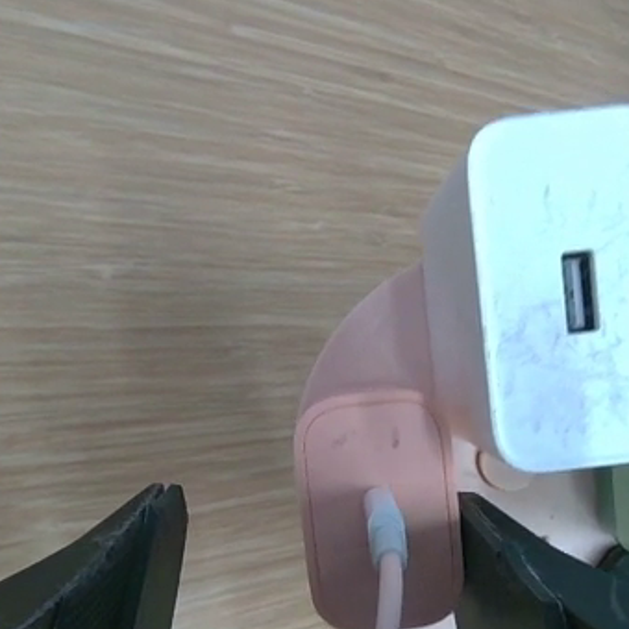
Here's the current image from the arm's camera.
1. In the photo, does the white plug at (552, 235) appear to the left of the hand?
No
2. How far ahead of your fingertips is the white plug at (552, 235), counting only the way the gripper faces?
The white plug at (552, 235) is 0.6 cm ahead.
